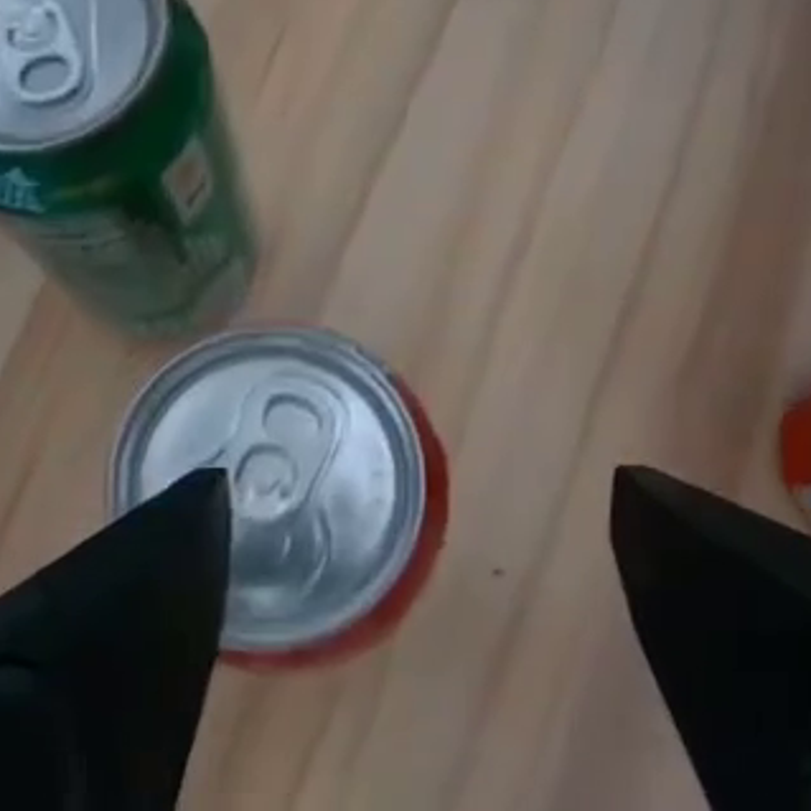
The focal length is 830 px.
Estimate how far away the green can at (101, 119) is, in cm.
17.2
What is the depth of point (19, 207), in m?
0.168
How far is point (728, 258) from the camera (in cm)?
27.2
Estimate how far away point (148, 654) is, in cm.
7.4
